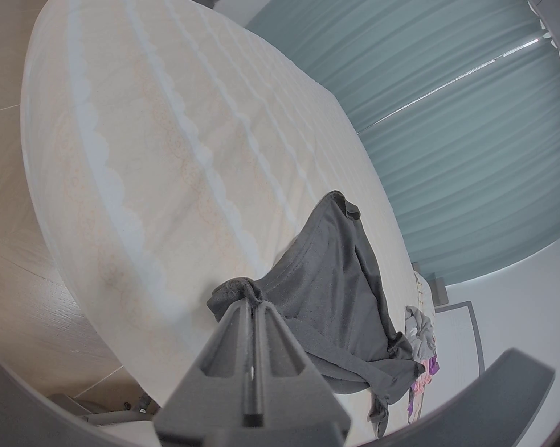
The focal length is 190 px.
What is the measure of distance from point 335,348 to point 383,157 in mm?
1617

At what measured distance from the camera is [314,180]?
29.1 centimetres

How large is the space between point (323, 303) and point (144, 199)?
0.667ft

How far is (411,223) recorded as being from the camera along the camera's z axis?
152.4cm

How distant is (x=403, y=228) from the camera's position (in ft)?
5.153

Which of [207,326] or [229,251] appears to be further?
[229,251]

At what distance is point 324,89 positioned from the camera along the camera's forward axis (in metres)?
0.939

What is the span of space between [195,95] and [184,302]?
0.185 meters

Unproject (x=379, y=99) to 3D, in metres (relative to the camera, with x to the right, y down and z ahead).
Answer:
(0.823, -0.957, 1.242)

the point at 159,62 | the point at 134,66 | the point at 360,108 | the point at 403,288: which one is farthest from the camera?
the point at 360,108

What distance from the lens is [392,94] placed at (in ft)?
3.853

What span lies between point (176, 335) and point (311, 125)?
43.8 cm

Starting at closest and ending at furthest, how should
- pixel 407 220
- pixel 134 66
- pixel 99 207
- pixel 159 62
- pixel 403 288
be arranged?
pixel 99 207, pixel 134 66, pixel 159 62, pixel 403 288, pixel 407 220

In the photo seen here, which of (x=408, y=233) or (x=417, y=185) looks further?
(x=408, y=233)

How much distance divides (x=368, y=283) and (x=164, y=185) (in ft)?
1.203

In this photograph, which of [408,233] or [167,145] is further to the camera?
[408,233]

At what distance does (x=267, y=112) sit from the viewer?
0.248 m

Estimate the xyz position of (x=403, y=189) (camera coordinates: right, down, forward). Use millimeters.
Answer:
(1052, -263, 1451)

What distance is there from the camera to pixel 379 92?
3.982 feet

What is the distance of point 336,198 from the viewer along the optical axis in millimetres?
316

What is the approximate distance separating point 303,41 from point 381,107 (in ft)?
3.037

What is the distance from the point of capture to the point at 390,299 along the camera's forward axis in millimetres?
489

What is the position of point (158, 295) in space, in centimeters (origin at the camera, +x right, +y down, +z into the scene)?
(-6.9, 4.4, 9.3)
